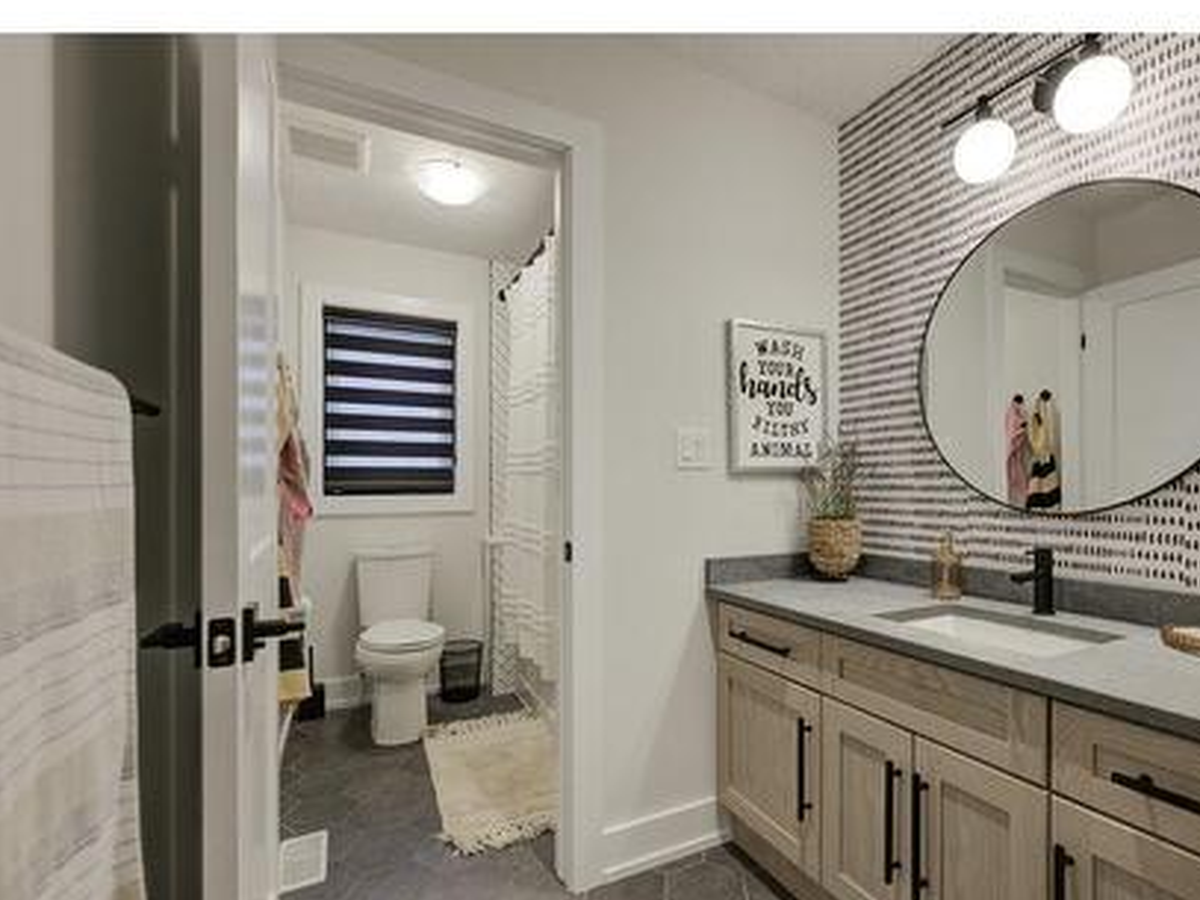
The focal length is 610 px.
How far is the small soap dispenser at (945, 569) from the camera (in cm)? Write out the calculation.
Endpoints: (947, 532), (947, 599)
True span ≈ 18.9 cm
Apparent span = 599 − 532 = 67 px
Distance from the camera = focal length × true span ÷ apparent span = 610 × 18.9 ÷ 67 = 172.1 cm
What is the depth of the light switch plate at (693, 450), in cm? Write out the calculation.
Endpoints: (693, 425), (693, 470)
True span ≈ 13.5 cm
Apparent span = 470 − 425 = 45 px
Distance from the camera = focal length × true span ÷ apparent span = 610 × 13.5 ÷ 45 = 183.0 cm
